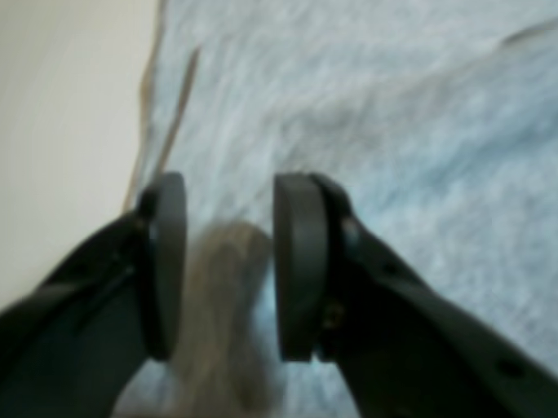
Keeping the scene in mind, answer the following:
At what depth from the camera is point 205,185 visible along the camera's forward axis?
158 millimetres

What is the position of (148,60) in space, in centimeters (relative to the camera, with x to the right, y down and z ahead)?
(-5.8, -6.5, 19.3)

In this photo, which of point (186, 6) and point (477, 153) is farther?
point (186, 6)

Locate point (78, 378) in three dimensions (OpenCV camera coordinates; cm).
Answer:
(-3.3, 2.8, 7.0)

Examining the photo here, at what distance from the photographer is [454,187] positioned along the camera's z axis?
0.140m

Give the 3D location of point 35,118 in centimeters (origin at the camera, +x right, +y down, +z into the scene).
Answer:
(-11.0, -4.1, 19.3)

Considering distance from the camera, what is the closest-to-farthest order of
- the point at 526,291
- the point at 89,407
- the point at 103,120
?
the point at 89,407 < the point at 526,291 < the point at 103,120

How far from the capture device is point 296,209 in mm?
94

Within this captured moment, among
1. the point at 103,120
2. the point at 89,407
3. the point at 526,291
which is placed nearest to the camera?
the point at 89,407

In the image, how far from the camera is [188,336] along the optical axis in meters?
0.137

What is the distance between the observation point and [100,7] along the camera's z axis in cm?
21.6

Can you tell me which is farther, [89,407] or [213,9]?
[213,9]

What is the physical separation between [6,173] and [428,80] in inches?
6.77

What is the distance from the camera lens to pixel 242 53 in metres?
0.182

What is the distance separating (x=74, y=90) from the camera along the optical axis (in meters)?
0.195

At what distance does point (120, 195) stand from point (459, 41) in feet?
0.441

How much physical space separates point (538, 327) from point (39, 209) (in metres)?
0.175

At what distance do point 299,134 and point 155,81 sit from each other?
7.2 cm

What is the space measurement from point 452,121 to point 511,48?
0.108ft

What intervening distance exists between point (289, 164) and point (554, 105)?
0.082 meters

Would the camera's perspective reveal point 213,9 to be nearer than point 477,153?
No

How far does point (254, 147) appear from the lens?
0.161 m

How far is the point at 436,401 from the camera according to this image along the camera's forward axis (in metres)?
0.067
